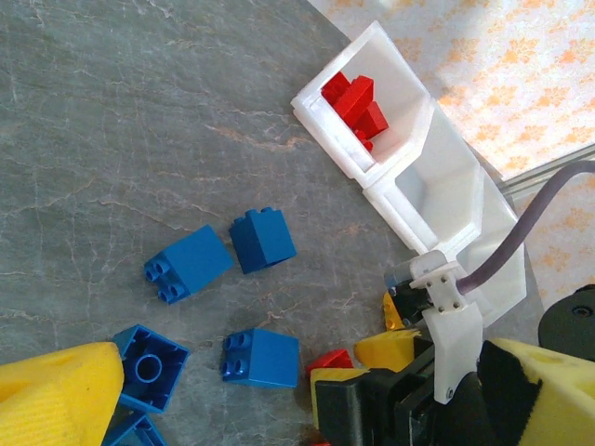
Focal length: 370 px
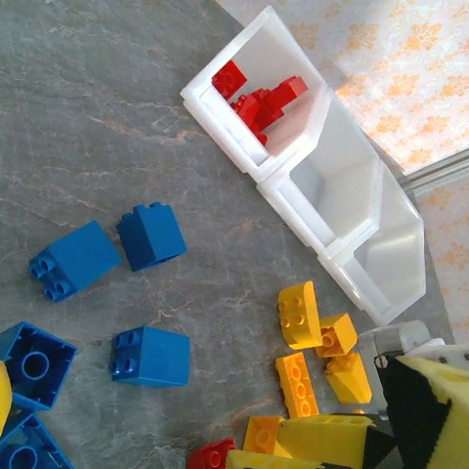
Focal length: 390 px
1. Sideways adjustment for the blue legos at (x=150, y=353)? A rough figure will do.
left by 27mm
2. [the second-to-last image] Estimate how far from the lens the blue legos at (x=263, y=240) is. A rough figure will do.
~268mm
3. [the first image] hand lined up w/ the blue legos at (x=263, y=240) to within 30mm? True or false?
false
